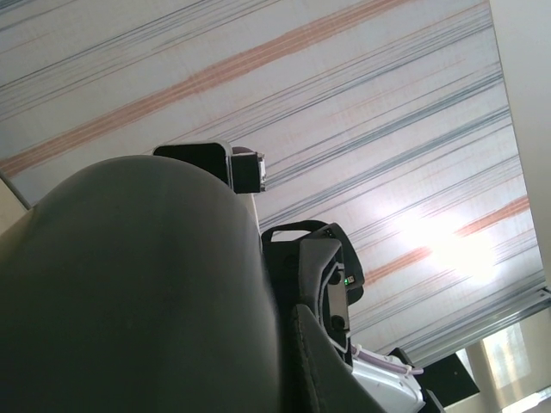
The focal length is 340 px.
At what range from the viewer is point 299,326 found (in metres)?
0.08

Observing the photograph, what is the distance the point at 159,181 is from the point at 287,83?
1.934 ft

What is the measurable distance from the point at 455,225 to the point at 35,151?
0.87 m

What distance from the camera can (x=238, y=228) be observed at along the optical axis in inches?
3.74

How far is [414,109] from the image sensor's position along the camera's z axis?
68.5 cm

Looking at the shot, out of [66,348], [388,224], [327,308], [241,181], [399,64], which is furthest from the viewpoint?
[388,224]

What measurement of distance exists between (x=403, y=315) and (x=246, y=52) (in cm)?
68.6

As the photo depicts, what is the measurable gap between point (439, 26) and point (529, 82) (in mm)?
206

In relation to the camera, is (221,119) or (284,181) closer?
(221,119)

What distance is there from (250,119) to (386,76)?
0.921 ft

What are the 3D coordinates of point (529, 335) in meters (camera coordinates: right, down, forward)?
(1.050, 0.533, 1.352)

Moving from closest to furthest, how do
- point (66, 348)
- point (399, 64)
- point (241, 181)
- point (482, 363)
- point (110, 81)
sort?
point (66, 348)
point (241, 181)
point (110, 81)
point (399, 64)
point (482, 363)

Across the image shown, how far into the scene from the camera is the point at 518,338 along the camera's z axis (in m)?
1.35

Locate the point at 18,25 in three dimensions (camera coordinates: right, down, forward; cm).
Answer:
(-41.1, -29.0, 53.9)

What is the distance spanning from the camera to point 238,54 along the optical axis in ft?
1.99

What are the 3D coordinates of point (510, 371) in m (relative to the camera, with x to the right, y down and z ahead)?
(1.003, 0.701, 1.393)

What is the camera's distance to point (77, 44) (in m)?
0.56

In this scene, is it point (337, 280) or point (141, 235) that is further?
point (337, 280)

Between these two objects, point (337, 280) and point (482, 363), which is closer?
point (337, 280)

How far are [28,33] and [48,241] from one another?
662 mm

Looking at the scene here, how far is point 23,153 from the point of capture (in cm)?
58.8

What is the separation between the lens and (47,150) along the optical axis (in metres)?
0.59

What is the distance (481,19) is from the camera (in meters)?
0.66
